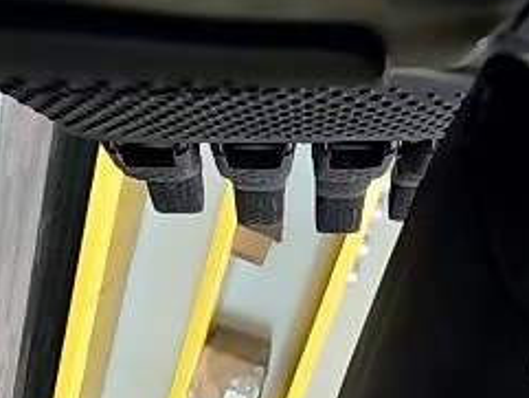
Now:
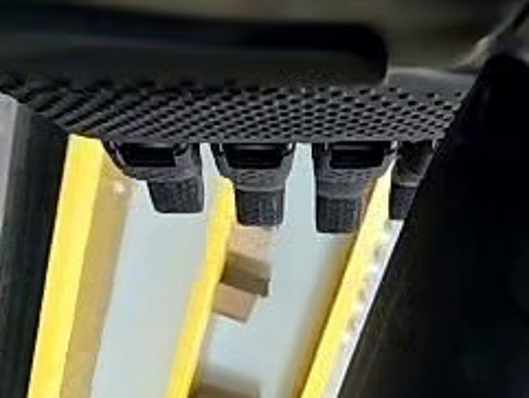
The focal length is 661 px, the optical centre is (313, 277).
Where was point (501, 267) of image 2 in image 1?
on the gripper
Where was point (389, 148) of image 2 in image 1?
on the gripper
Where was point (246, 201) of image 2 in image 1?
on the gripper
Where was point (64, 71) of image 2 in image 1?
on the gripper
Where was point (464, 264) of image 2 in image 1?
on the gripper
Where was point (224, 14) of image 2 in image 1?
on the gripper
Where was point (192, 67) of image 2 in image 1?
on the gripper
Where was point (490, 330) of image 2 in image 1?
on the gripper
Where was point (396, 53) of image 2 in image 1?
on the gripper
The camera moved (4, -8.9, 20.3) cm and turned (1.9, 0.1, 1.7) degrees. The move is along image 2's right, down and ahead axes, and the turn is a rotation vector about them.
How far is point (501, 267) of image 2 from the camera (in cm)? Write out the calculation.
Match in image 1: it moves with the camera, so can't triangulate
Depth by eye ≈ 6.4 cm
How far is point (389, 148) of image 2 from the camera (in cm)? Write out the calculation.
Match in image 1: it moves with the camera, so can't triangulate
Depth by eye ≈ 14.6 cm
